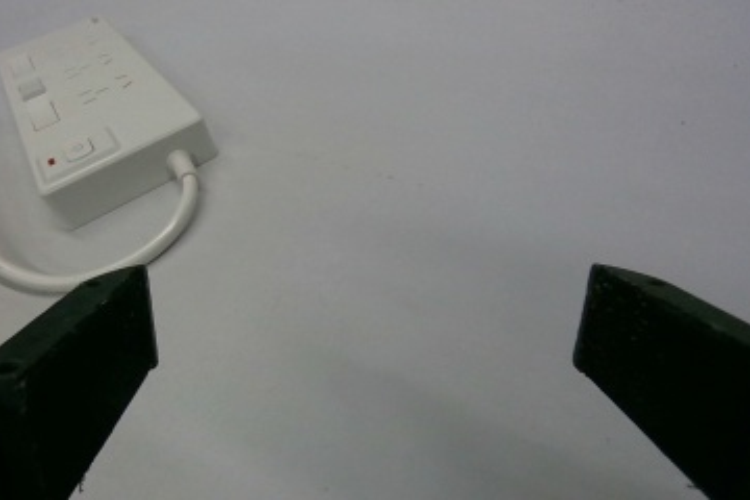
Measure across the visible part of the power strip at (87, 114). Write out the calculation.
True span ≈ 8.2 cm
Opposite edges: (25, 146), (161, 78)
Span in the image = √((161 − 25)² + (146 − 78)²) = 152 px
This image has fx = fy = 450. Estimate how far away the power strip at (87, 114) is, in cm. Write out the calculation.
Depth = focal length × true span ÷ span in the image = 450 × 8.2 ÷ 152 = 24.3 cm
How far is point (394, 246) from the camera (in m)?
0.185
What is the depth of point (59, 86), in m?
0.280
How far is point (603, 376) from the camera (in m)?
0.087
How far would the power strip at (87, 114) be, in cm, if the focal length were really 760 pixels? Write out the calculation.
Depth = focal length × true span ÷ span in the image = 760 × 8.2 ÷ 152 = 41.0 cm
